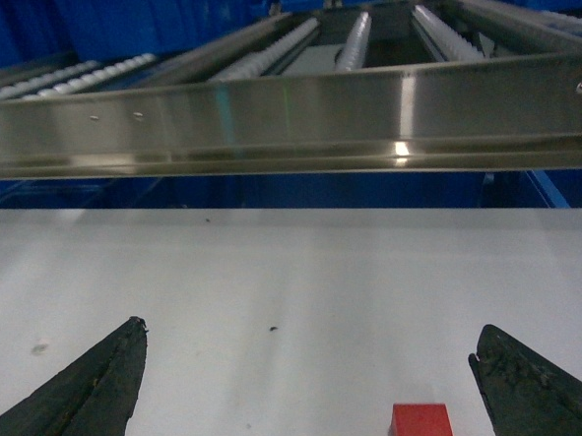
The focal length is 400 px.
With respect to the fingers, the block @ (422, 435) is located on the right.
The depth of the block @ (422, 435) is two hundred forty-four millimetres.
